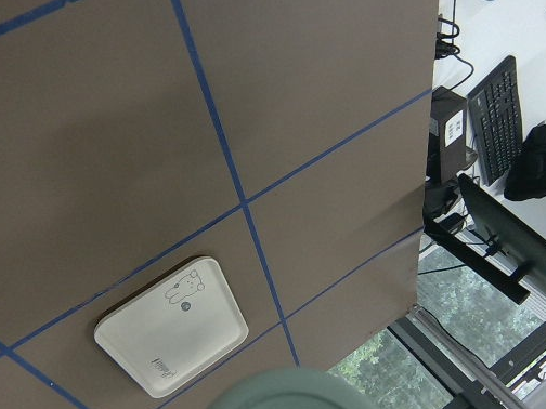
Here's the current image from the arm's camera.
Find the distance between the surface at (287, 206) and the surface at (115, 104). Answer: About 14.9 inches
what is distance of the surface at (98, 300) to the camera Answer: About 28.8 inches
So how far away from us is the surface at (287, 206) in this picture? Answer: About 33.7 inches
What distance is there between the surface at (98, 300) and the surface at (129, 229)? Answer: About 5.2 inches
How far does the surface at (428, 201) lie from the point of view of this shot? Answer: About 50.3 inches
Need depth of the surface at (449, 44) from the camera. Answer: About 36.5 inches
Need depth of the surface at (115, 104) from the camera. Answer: About 21.9 inches
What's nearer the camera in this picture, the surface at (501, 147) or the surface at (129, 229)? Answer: The surface at (129, 229)
